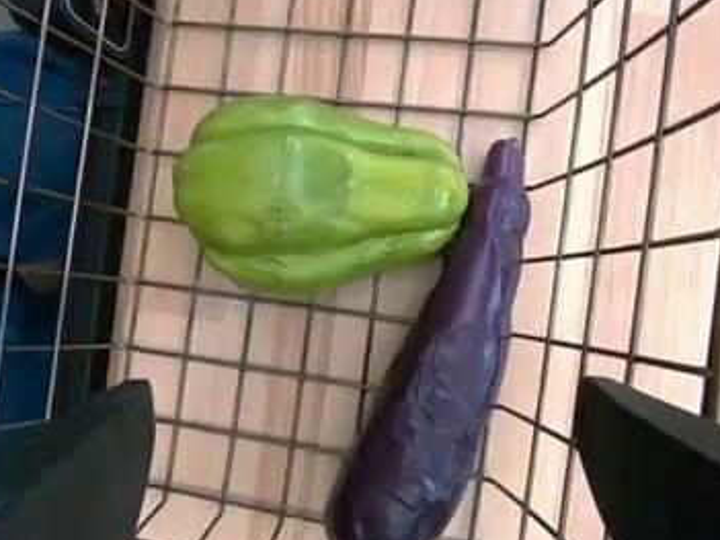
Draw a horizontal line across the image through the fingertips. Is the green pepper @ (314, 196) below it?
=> No.
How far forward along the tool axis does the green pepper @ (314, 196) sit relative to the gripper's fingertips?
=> 0.122 m in the pointing direction.
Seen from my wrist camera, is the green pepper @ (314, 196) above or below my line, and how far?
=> Approximately 0.009 m up.
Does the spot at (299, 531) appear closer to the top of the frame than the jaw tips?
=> No.
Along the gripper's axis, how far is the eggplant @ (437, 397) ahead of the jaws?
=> About 0.105 m along the axis.
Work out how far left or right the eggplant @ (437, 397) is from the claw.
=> 0.036 m to the right or so.
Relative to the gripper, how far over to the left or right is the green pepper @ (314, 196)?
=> About 0.006 m to the left, I think.
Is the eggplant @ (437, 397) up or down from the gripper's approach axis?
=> You'd move down.
